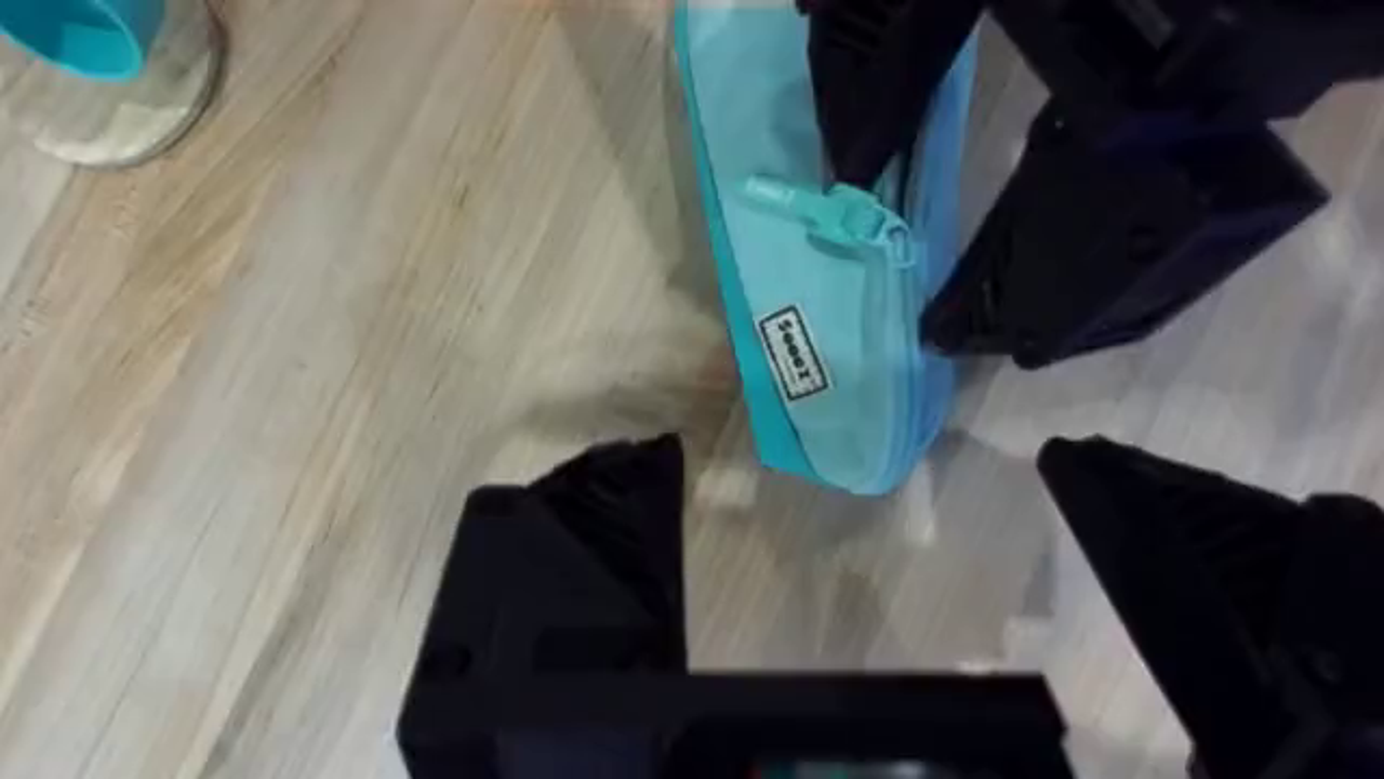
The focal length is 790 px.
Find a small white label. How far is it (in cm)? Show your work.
Position in the image: (794, 360)
Opposite edges: (776, 311), (809, 394)
Apparent span = √((809 - 776)² + (394 - 311)²) = 89 px
Actual span ≈ 3.2 cm
Distance = focal length × actual span / apparent span = 790 × 3.2 / 89 = 28.4 cm
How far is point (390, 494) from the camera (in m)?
0.336
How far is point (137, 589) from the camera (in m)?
0.340
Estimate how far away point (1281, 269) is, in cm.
32.0
